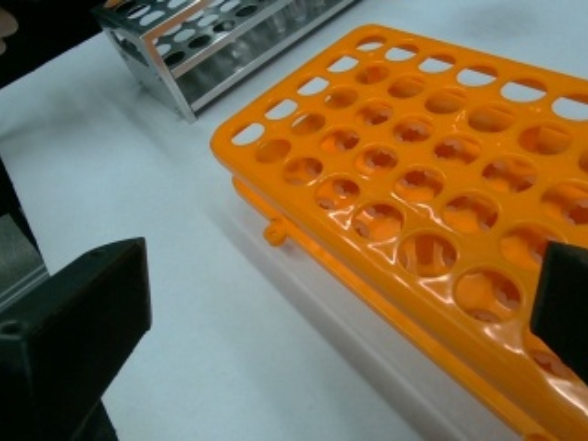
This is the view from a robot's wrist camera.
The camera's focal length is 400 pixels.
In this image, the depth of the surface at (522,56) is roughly 10.0 in.
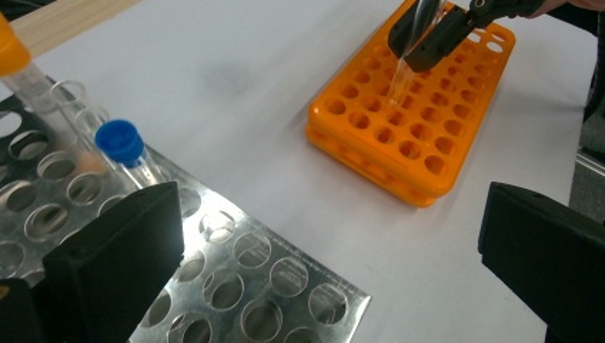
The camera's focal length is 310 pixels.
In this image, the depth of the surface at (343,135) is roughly 9.4 in.
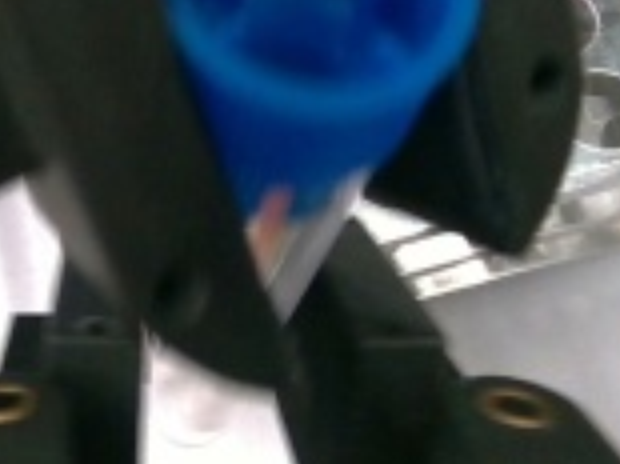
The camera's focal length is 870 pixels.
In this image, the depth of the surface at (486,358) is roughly 10.0 in.
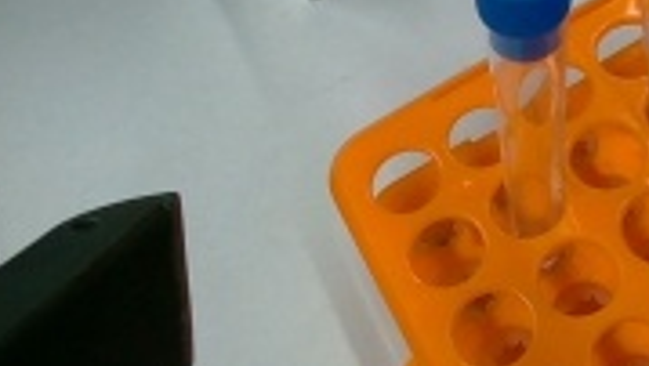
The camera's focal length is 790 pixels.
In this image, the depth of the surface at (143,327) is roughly 3.5 in.
